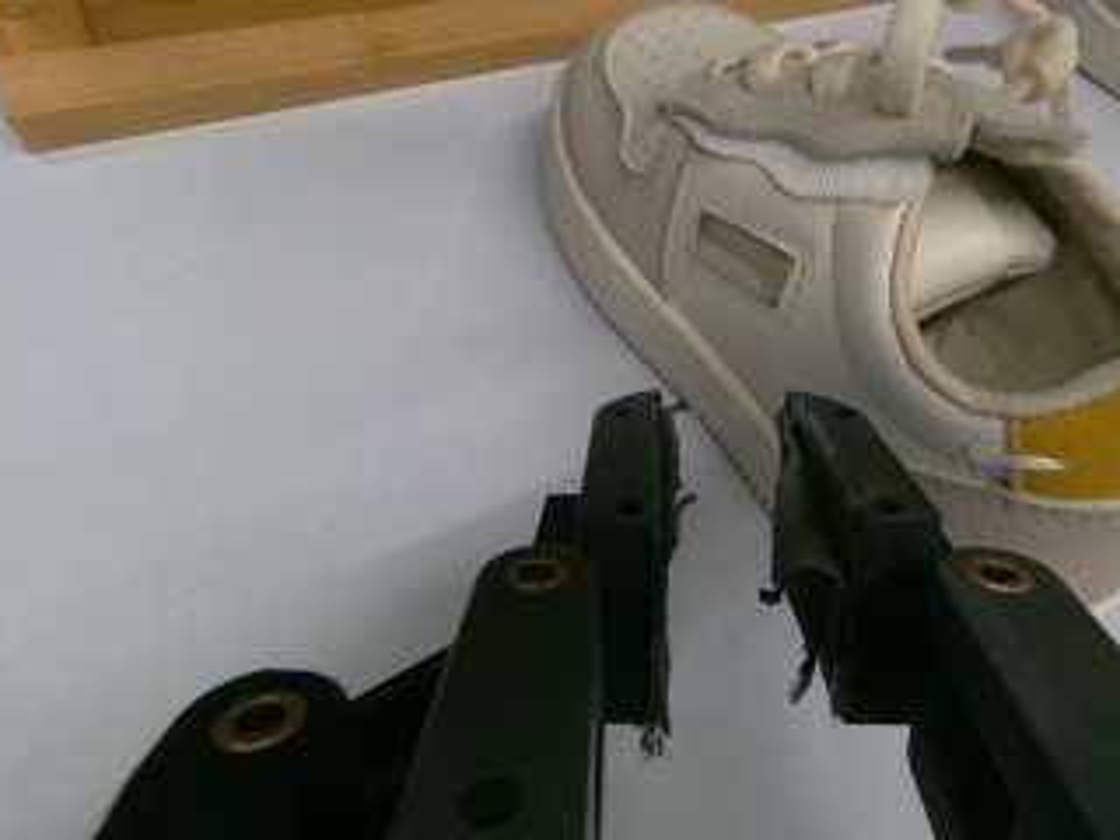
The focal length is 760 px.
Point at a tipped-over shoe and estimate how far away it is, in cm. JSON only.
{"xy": [845, 236], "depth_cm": 11.4}
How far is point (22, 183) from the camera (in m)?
0.163
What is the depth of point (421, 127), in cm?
19.4
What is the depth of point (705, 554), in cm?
14.6
